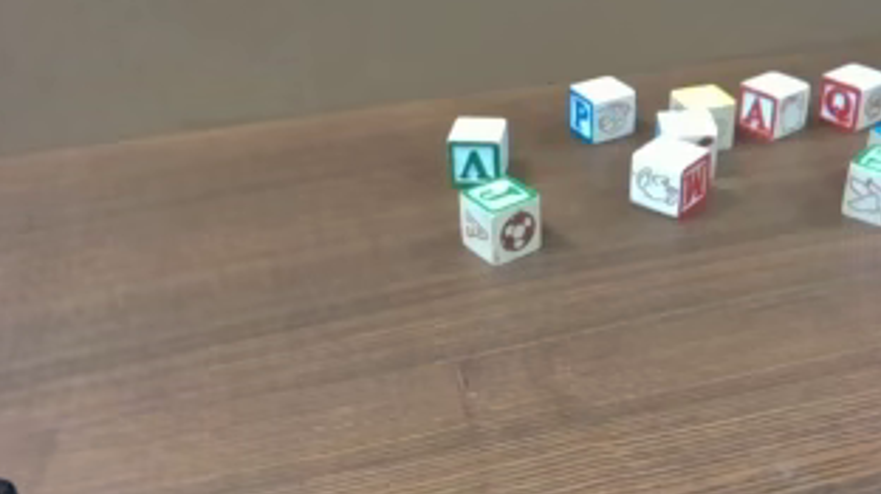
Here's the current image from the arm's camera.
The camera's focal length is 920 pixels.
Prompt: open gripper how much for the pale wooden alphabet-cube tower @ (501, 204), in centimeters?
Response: 3.9 centimeters

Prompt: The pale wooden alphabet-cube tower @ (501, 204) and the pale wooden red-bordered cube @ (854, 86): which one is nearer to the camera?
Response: the pale wooden alphabet-cube tower

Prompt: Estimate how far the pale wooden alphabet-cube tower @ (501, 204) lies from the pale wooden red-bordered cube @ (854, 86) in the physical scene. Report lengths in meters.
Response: 0.251 meters

